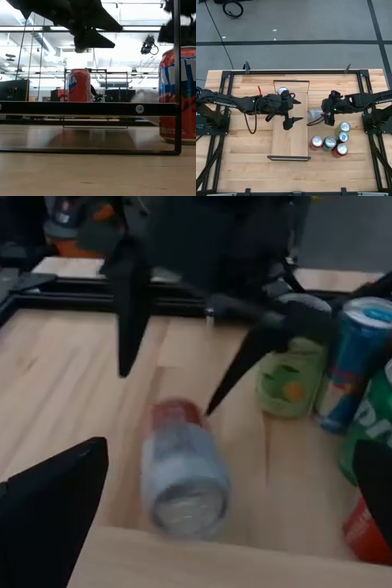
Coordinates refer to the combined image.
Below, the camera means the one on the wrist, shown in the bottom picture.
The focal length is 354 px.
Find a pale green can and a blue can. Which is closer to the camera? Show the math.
Pale green can: pixel (294, 375), depth ~ 34.0 cm
Blue can: pixel (358, 360), depth ~ 30.7 cm
Compare the depths: 30.7 < 34.0
Closer to the camera: blue can
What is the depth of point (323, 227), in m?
2.881
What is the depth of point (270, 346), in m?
0.233
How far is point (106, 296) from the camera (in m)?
0.554
